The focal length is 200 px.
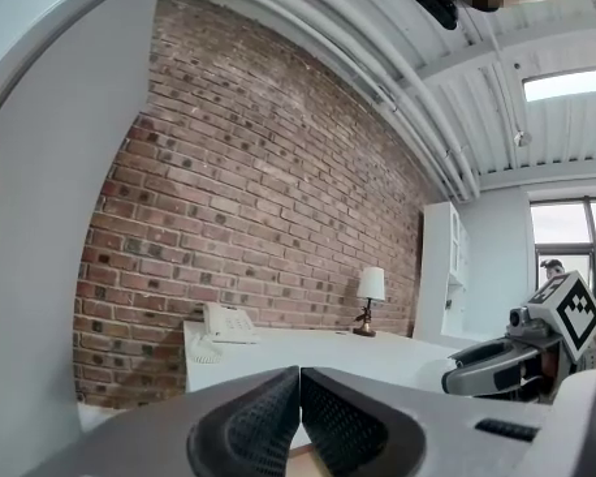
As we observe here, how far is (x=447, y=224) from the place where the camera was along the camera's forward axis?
1496 mm

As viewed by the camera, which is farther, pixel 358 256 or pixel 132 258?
pixel 358 256

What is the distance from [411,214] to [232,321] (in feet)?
5.694

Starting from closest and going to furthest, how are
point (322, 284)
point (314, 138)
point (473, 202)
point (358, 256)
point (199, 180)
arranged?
1. point (199, 180)
2. point (322, 284)
3. point (314, 138)
4. point (358, 256)
5. point (473, 202)

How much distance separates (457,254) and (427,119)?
1.261m

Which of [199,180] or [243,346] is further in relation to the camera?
[199,180]

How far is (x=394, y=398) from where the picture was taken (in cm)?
5.4

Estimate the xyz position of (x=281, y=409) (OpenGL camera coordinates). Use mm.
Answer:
(-7, -77, -69)

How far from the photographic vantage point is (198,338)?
0.426 meters

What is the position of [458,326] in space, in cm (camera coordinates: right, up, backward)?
(175.1, -87.5, -163.7)

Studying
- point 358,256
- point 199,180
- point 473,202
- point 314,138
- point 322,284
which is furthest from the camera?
point 473,202

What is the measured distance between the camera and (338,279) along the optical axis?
1054mm

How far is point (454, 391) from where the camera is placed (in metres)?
0.123

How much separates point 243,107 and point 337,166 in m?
0.595

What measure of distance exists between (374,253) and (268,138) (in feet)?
3.042

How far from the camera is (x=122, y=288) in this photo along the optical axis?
50.9 cm

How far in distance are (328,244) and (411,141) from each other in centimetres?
160.8

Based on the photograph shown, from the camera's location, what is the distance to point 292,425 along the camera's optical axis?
7.3 cm

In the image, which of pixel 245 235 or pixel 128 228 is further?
pixel 245 235

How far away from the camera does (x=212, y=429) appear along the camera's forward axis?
0.039 meters

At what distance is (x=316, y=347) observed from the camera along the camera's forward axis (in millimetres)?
612

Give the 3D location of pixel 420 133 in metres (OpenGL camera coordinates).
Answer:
(1.162, 1.046, -1.667)

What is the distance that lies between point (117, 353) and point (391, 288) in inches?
62.98
